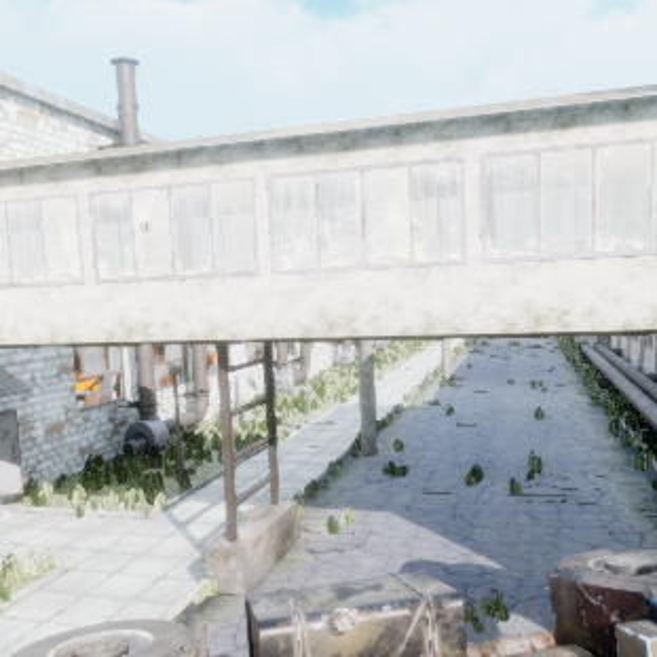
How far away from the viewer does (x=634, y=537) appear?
13607mm

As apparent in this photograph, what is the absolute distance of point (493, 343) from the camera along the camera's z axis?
6596cm

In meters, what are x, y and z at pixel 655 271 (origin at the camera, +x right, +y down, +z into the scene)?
(4.38, -0.74, 9.15)

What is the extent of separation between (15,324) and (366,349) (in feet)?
37.8

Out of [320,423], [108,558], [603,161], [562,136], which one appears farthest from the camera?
[320,423]

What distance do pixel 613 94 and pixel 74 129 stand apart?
55.6 ft

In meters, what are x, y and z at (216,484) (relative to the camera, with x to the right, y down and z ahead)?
(-3.15, 4.43, 18.74)

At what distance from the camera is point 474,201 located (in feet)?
32.0

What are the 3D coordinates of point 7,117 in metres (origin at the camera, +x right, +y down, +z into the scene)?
(-8.72, -5.69, 18.66)

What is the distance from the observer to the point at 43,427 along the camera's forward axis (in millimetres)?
19389

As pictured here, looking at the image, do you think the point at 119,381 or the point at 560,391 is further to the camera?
the point at 560,391

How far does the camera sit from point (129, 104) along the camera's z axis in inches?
878

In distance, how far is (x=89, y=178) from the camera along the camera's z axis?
1145cm

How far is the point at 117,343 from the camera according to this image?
12.2m

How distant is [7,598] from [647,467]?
53.5 ft

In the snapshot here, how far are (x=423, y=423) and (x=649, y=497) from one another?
1115 cm

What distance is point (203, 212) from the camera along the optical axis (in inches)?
580

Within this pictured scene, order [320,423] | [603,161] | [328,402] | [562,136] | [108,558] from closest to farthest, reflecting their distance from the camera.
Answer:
[562,136], [603,161], [108,558], [320,423], [328,402]

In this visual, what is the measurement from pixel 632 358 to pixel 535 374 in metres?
5.36

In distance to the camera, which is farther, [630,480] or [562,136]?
[630,480]

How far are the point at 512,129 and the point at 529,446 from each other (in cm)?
1460

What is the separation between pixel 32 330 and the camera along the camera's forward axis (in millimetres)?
11947
